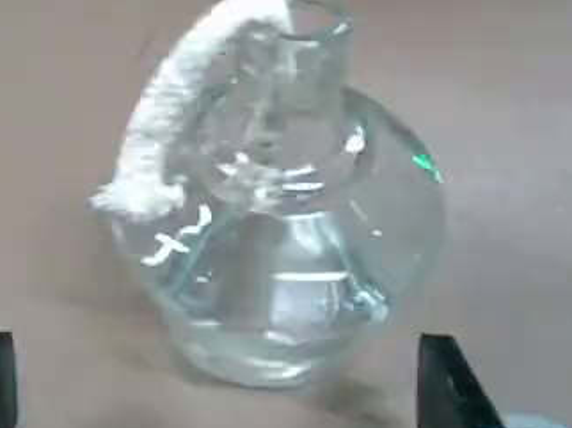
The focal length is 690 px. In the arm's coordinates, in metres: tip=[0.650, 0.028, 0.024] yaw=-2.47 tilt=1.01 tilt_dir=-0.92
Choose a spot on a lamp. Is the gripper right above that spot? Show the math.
Lamp: pixel (281, 256)
Where the gripper would land: (221, 386)
Error right in the image ≈ 0.013 m
Error up in the image ≈ 0.015 m
Image right, in the arm's axes = (cos(yaw), sin(yaw)) = (cos(-2.47), sin(-2.47)) = (-0.783, -0.622)
Image up, in the arm's axes = (-sin(yaw), cos(yaw)) = (0.622, -0.783)
Move = error right * image right + error up * image up = 0.013 * (-0.783, -0.622) + 0.015 * (0.622, -0.783) = (-0.001, -0.020) m
Goal = tip + move = (0.650, 0.028) + (-0.001, -0.020) = (0.649, 0.008) m
Length of the move = sqrt((-0.001)^2 + (-0.020)^2) = 0.02002 m
Lined up (within 0.02 m)? 0.02002 >= 0.02, so no
